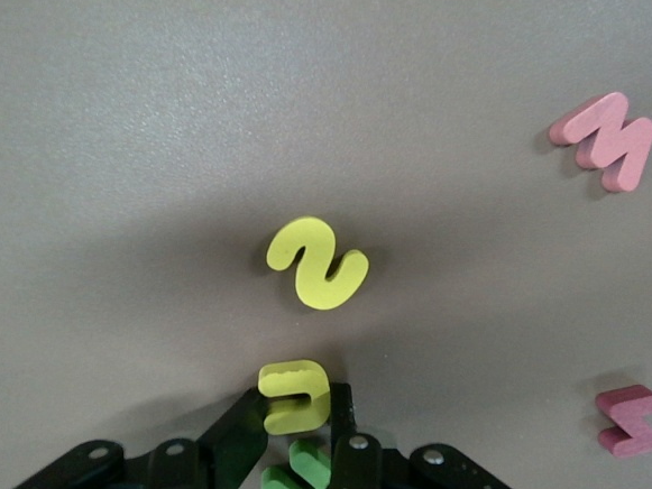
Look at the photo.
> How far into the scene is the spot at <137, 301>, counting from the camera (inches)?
5.5 inches
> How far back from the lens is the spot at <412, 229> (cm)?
15.0 centimeters
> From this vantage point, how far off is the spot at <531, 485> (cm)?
17.3 centimeters
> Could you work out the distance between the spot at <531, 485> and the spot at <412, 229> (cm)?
11.6 centimeters
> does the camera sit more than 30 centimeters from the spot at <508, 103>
No
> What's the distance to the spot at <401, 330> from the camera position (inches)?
6.1 inches
